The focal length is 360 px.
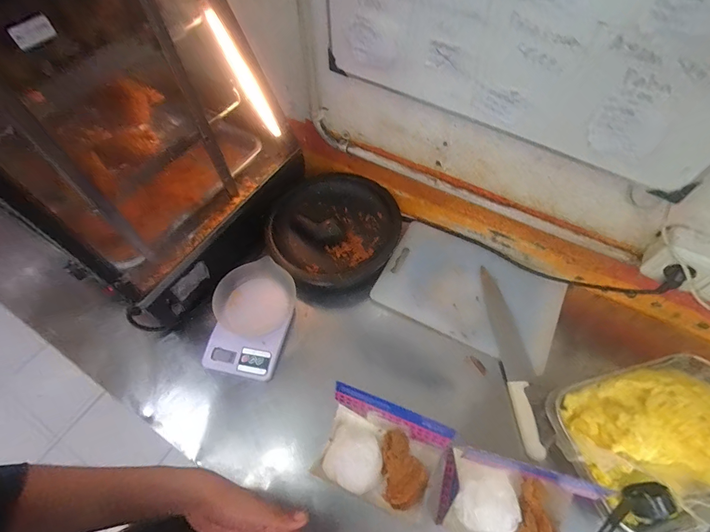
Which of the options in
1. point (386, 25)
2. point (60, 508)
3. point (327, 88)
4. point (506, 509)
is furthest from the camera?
point (327, 88)

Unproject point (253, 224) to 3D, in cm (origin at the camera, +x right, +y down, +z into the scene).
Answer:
(-23.9, -9.8, 85.1)

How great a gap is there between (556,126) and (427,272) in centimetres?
37.7

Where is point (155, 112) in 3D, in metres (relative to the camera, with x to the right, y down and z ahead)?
(-0.380, -0.294, 0.687)

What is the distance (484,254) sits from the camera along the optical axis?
2.698 ft

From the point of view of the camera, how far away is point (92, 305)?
785 mm

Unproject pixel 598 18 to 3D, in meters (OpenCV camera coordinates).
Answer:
(0.281, -0.286, 0.414)

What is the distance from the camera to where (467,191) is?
721mm

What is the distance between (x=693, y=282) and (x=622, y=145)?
0.839 ft

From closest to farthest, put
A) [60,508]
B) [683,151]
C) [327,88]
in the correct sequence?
[60,508] → [683,151] → [327,88]

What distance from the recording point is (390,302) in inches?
29.82

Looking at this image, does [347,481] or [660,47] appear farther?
[347,481]

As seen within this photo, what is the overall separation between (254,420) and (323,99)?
66.1 cm

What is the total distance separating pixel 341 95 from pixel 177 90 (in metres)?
0.305

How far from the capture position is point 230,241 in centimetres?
84.6

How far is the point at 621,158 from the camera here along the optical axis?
50.5cm

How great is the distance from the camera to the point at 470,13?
49.0cm

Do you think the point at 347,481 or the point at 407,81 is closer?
the point at 347,481

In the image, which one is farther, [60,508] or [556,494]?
[556,494]

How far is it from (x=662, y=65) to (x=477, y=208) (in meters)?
0.373

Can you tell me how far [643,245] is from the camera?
0.611m

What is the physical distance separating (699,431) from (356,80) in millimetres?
799

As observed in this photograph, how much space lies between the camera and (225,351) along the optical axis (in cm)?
69.6
